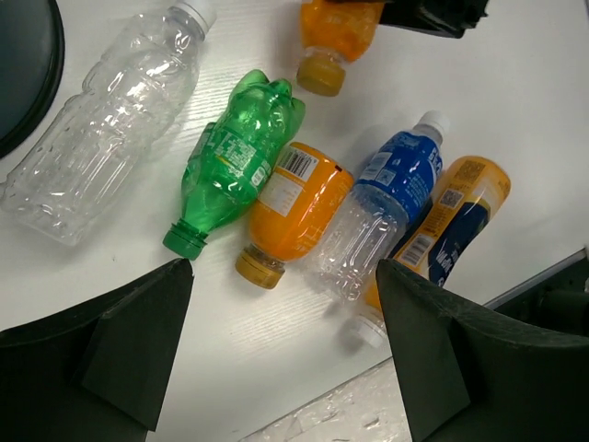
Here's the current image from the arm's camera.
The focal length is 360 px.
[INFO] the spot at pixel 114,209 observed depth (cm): 29.0
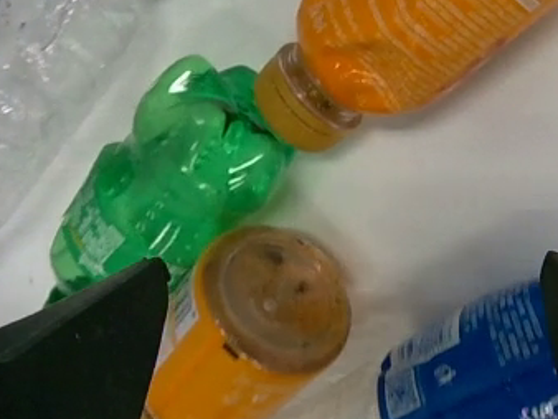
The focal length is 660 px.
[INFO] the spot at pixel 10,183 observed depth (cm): 31.1
